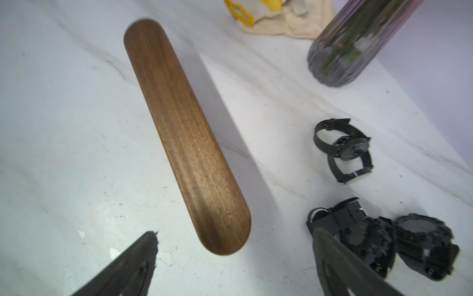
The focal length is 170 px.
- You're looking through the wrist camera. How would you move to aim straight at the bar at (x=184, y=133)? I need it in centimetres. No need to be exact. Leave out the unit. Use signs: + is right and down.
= -5, -3
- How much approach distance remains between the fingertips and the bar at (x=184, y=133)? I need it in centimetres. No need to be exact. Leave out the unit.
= 9
